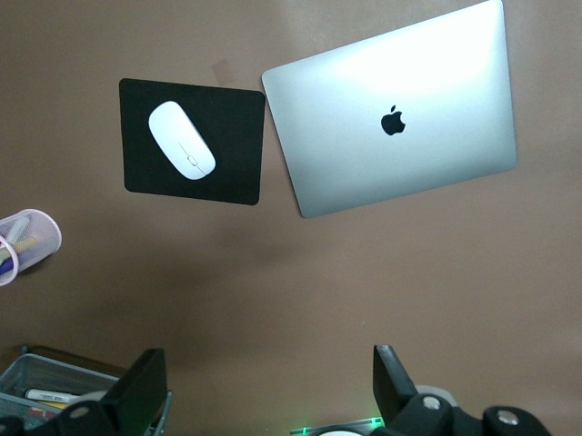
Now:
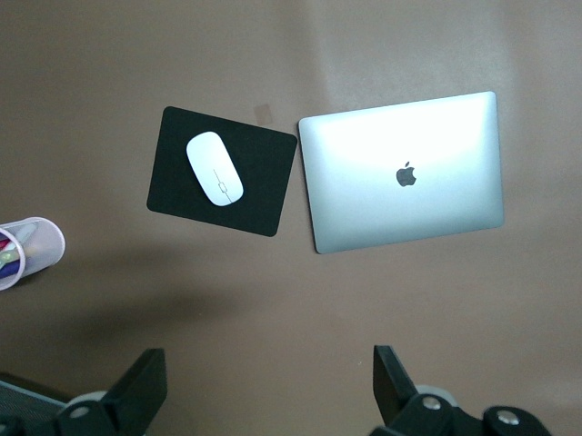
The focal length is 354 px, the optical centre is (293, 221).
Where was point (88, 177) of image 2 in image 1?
[64, 165]
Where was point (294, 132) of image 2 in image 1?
[259, 87]
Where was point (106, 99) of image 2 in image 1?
[60, 81]
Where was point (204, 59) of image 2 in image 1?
[148, 18]
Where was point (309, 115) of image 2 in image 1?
[273, 66]
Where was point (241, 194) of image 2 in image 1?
[214, 165]
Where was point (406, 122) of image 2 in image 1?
[389, 56]
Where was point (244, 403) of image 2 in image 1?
[253, 364]
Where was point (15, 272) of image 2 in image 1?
[11, 267]
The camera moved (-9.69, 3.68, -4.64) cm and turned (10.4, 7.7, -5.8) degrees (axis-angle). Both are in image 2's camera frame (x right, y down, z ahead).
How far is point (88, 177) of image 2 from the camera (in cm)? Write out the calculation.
Match in image 1: (64, 165)
Lens distortion: small
With the camera's turn undone = (64, 165) rotated by (-10.4, -7.7, 5.8) degrees = (0, 200)
Disparity in x = 0 - 88 = -88 px
Pixels from centre = 0 - 293 = -293 px
Depth = (focal length * move right - pixels from centre * move ahead) / disparity = (354 * (-9.69) - (-293) * (-4.64)) / (-88) = (-3430.26 - 1359.52) / (-88) = -4789.78 / (-88) = 54.4 cm
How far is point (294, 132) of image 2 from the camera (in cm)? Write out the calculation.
Match in image 1: (259, 87)
Lens distortion: small
With the camera's turn undone = (259, 87) rotated by (-10.4, -7.7, 5.8) degrees = (223, 150)
Disparity in x = 223 - 294 = -71 px
Pixels from centre = 223 - 293 = -70 px
Depth = (focal length * move right - pixels from centre * move ahead) / disparity = (354 * (-9.69) - (-70) * (-4.64)) / (-71) = (-3430.26 - 324.8) / (-71) = -3755.06 / (-71) = 52.9 cm
